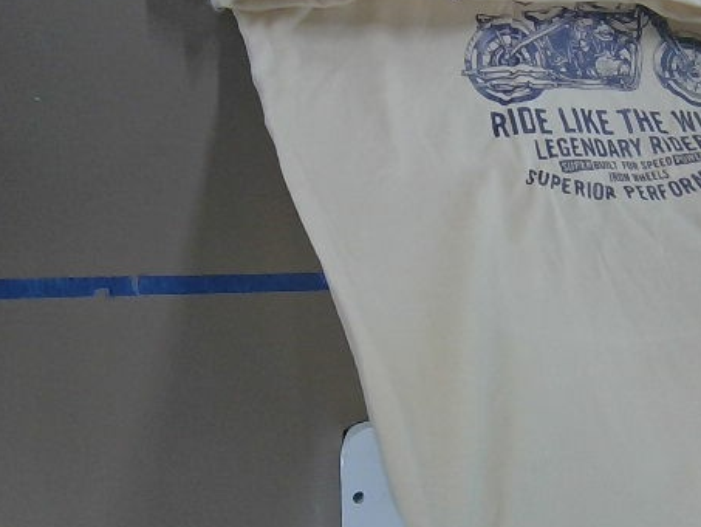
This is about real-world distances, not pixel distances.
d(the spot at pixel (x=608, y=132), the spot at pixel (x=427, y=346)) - 17.6 cm
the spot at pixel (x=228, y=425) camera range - 36.7 cm
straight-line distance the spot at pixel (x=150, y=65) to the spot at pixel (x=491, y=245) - 19.7 cm
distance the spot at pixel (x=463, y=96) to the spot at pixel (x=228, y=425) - 21.9 cm
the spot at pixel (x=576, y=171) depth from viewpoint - 40.5 cm
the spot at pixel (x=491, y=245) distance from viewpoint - 37.0 cm
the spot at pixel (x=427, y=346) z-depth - 34.3 cm
